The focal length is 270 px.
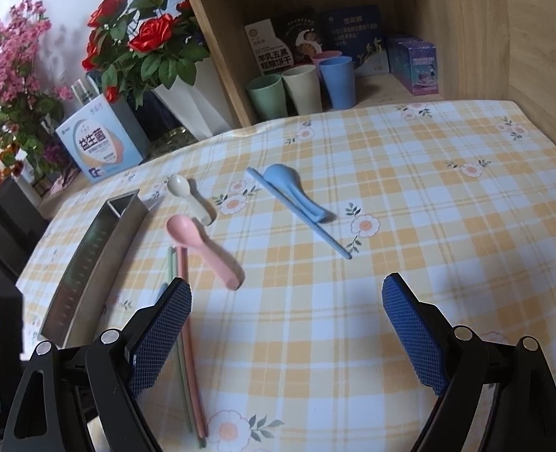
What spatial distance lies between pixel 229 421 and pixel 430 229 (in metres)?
0.252

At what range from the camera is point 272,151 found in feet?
1.381

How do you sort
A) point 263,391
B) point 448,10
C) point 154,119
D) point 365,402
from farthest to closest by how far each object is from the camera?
1. point 154,119
2. point 448,10
3. point 263,391
4. point 365,402

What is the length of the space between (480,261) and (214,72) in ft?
1.650

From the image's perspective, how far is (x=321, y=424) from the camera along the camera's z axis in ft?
0.499

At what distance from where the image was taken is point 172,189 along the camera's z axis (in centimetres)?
41.0

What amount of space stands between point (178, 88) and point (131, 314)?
1.269ft

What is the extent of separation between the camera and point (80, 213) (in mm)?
538

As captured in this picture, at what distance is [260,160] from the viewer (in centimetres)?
41.4

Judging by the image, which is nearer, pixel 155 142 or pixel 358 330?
pixel 358 330

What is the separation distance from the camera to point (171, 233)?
327 mm

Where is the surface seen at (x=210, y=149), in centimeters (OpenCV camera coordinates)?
(-12.8, -14.2, 47.5)

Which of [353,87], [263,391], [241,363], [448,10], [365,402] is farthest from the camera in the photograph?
[353,87]

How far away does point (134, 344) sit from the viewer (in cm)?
7.0

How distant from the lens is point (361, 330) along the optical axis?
0.194 m

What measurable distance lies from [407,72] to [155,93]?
527 millimetres

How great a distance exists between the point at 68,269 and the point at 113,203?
0.508 feet

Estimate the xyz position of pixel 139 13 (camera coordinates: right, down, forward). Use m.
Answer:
(-0.289, -0.428, 0.356)

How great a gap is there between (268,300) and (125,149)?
2.114 feet

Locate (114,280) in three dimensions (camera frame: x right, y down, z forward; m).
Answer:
(-0.233, 0.080, 0.324)

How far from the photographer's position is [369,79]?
1.943 feet

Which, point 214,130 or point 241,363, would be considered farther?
point 214,130

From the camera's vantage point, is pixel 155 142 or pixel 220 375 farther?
pixel 155 142
